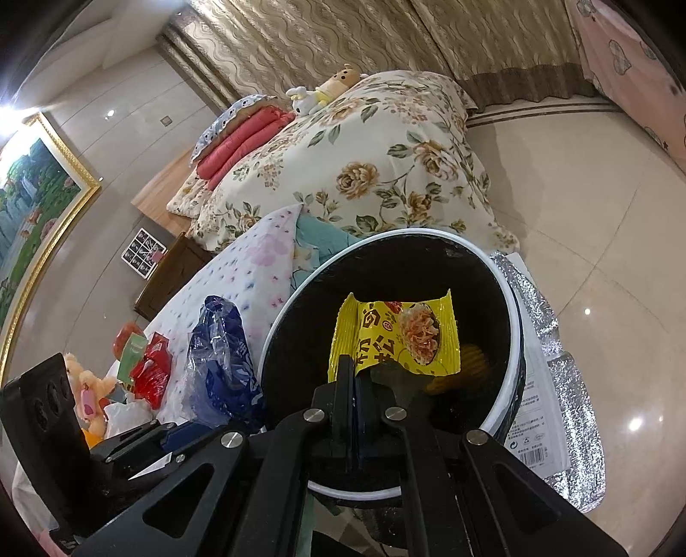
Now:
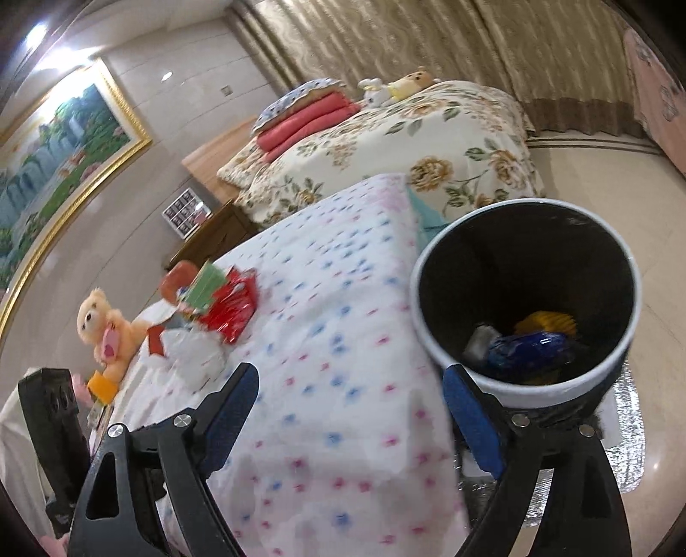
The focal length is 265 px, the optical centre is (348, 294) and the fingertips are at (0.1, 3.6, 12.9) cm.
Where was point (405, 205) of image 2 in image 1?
[285, 249]
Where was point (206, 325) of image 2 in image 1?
[136, 395]
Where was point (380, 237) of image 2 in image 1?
[242, 305]
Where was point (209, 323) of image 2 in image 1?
[138, 393]
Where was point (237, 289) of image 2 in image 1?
[147, 365]
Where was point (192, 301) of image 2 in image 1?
[121, 377]
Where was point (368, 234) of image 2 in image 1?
[236, 300]
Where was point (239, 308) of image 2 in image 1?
[156, 377]
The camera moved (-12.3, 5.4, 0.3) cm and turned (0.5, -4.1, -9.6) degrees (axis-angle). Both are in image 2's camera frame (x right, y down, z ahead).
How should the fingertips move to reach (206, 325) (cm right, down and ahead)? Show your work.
Match in image 1: (136, 395)
Lens distortion: too large to triangulate
Depth by eye ≈ 26.6 cm
Right of the camera ≈ -16.1 cm
Down from the camera ≈ 3.5 cm
Offset = (right, down, depth) - fingertips = (-16.1, 3.5, 26.6) - (0.1, 3.6, 12.9) = (-16.2, -0.1, 13.7) cm
Would the fingertips close on that exact spot? no
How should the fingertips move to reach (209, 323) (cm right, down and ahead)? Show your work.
Match in image 1: (138, 393)
Lens distortion: too large to triangulate
Depth by eye ≈ 26.6 cm
Right of the camera ≈ -15.6 cm
Down from the camera ≈ 3.3 cm
Offset = (right, down, depth) - fingertips = (-15.6, 3.3, 26.6) - (0.1, 3.6, 12.9) = (-15.7, -0.3, 13.7) cm
Would the fingertips close on that exact spot? no
